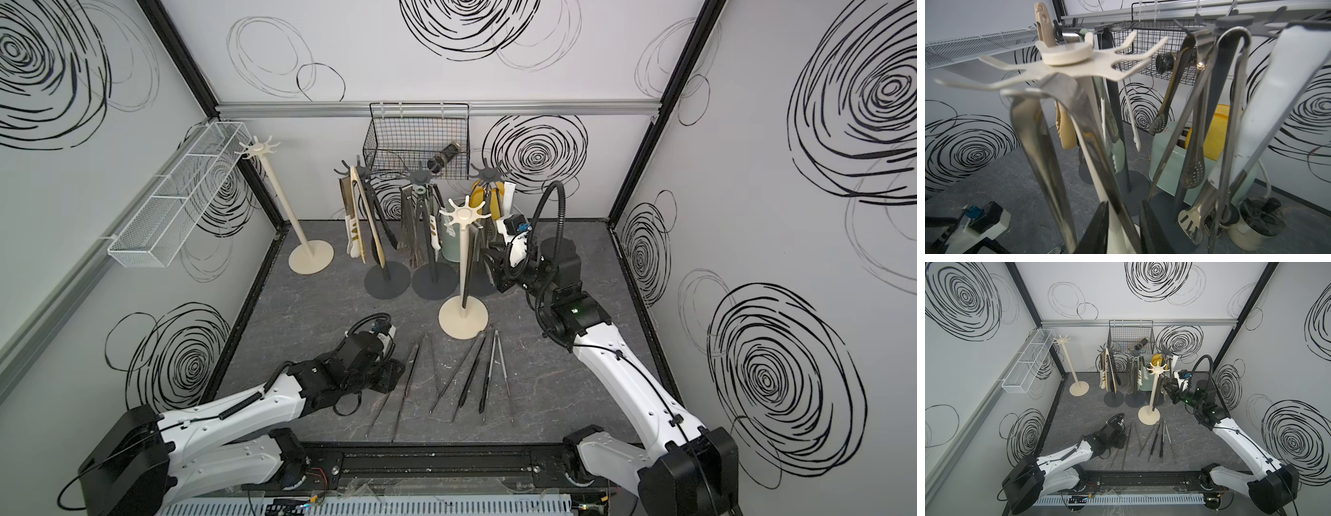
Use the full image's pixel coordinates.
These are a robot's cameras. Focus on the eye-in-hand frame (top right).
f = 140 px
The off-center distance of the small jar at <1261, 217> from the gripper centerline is 258 mm right.
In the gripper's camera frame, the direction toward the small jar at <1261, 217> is down.
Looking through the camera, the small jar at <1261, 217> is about 266 mm away.
